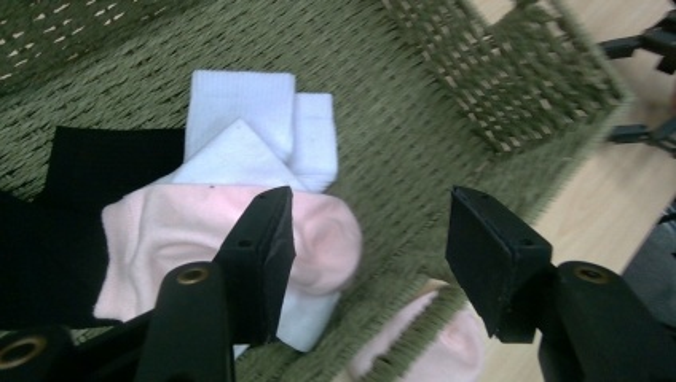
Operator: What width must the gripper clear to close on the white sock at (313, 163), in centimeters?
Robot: Maybe 3.1 cm.
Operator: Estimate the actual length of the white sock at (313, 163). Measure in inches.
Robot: I make the white sock at (313, 163) about 2.9 in.
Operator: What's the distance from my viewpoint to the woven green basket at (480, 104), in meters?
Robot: The camera is 0.278 m from the woven green basket at (480, 104).
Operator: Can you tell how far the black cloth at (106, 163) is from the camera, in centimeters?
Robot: The depth is 21.5 cm.
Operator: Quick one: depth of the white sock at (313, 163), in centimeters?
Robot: About 25.0 cm.
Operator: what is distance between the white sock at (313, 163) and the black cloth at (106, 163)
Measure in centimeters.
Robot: Around 13.2 cm.
